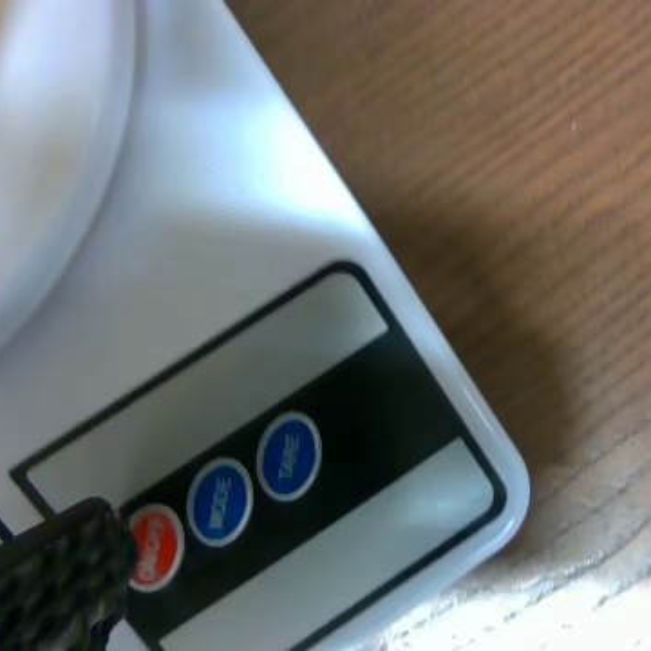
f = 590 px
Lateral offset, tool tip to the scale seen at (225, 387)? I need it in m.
Left by 0.031 meters

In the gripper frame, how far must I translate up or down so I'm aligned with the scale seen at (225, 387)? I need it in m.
Up by 0.019 meters

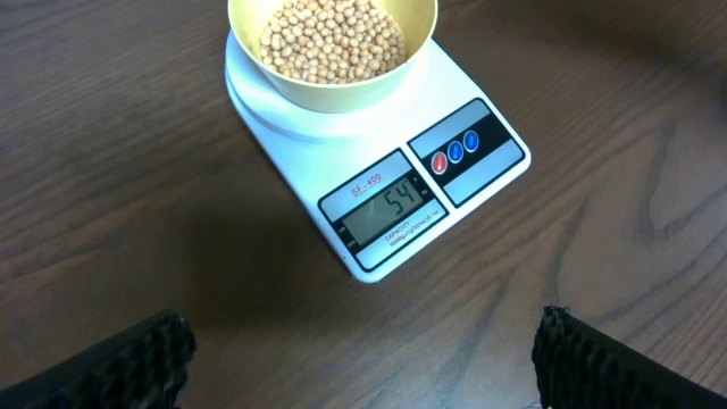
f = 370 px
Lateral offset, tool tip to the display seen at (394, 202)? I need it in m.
Right by 0.019 meters

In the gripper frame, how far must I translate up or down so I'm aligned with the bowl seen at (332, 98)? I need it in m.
Up by 0.034 meters

